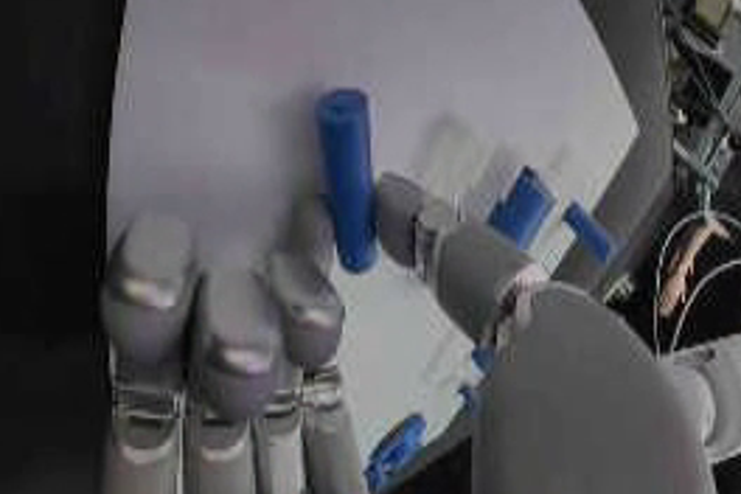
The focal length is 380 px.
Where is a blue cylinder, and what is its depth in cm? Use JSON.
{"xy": [341, 116], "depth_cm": 9.8}
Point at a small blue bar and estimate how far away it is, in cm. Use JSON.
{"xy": [590, 234], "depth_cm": 24.5}
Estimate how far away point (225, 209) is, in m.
0.106
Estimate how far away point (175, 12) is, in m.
0.067
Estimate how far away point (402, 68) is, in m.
0.113
